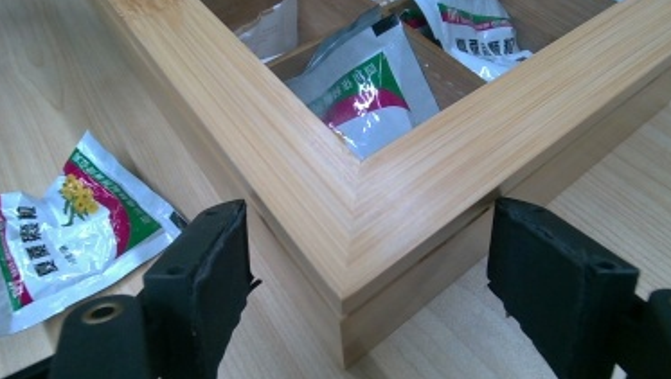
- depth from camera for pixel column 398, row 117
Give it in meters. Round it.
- 0.14 m or so.
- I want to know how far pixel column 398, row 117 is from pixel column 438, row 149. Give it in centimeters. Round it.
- Straight line: 5 cm.
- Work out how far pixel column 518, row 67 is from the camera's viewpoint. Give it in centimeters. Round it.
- Pixel column 518, row 67 sits about 11 cm away.
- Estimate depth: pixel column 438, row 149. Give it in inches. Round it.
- The depth is 4 in.
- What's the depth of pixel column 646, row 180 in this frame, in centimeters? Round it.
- That's 19 cm.
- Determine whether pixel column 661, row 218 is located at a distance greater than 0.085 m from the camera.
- yes
